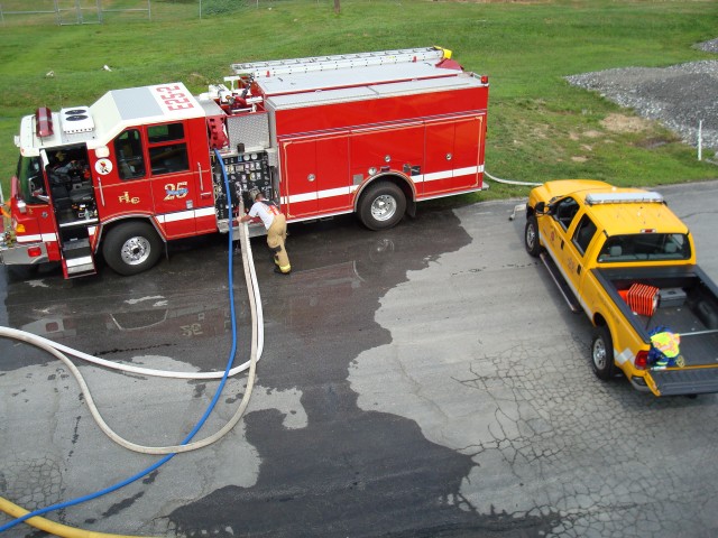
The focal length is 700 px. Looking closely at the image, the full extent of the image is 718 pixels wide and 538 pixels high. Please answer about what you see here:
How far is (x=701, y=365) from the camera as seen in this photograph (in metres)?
8.60

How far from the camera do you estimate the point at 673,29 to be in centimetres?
3066

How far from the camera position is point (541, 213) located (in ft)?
39.5

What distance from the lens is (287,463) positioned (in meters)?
8.20

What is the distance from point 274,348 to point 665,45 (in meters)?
25.5

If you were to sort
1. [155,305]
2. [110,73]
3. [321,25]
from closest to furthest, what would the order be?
1. [155,305]
2. [110,73]
3. [321,25]

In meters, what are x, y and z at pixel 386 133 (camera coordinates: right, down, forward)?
(0.51, -2.50, 13.01)

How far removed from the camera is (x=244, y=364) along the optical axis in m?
9.86

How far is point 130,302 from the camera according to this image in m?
11.6

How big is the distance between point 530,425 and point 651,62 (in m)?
21.4

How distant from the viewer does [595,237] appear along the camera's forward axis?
401 inches

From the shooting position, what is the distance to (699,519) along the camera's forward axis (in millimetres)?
7457

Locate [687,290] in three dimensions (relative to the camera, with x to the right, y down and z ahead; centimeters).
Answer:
(467, 31, 999)

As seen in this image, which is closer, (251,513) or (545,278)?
(251,513)

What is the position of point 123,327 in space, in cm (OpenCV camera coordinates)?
(-365, 91, 1091)

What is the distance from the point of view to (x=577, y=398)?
9.27 metres

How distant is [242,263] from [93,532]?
631 centimetres

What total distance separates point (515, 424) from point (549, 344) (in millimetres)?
1993

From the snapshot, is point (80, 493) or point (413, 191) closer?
point (80, 493)

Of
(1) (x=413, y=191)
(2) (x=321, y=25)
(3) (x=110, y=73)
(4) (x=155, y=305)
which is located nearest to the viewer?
(4) (x=155, y=305)

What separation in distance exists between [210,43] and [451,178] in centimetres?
1932

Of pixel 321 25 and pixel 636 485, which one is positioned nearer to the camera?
pixel 636 485

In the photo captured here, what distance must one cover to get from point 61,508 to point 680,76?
2241 centimetres
